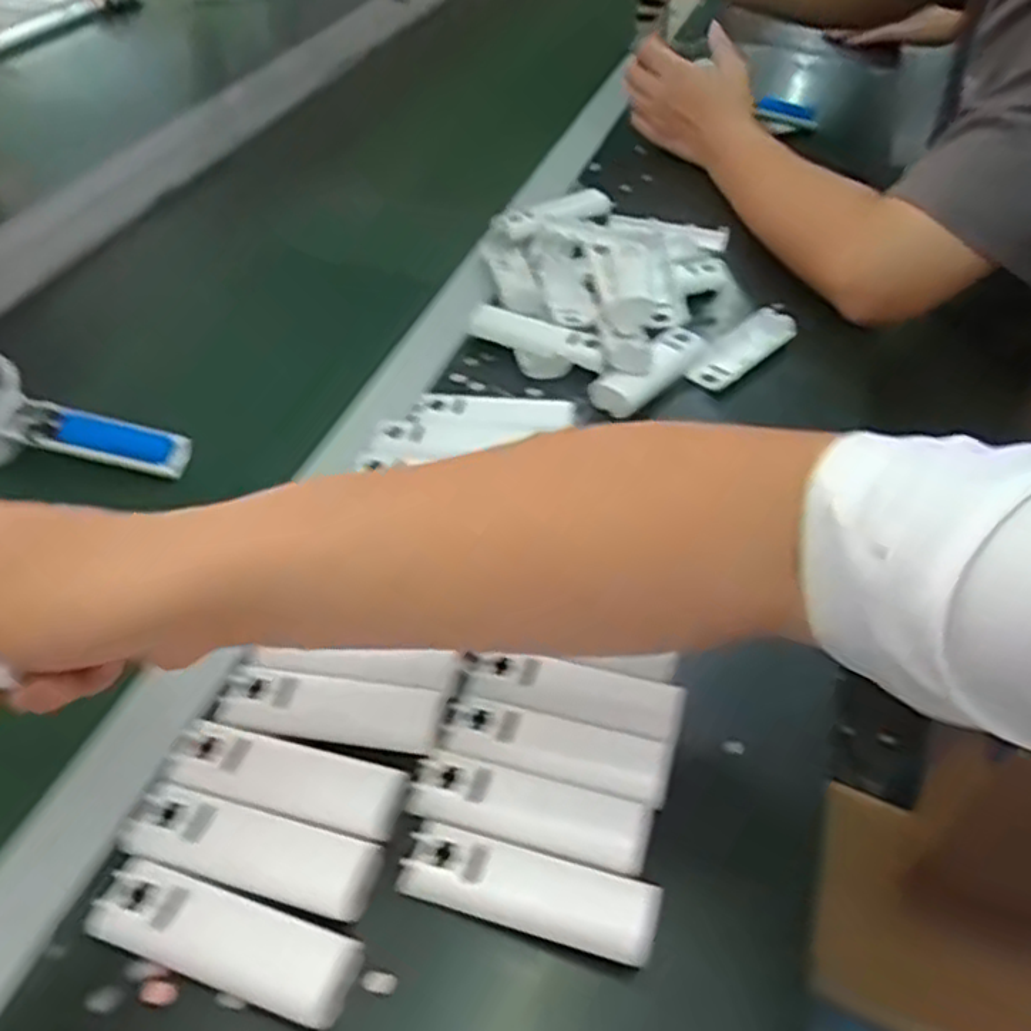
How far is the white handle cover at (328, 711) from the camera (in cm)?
43.2
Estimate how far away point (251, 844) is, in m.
0.380
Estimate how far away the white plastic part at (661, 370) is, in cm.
64.5
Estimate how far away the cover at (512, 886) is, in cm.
38.2
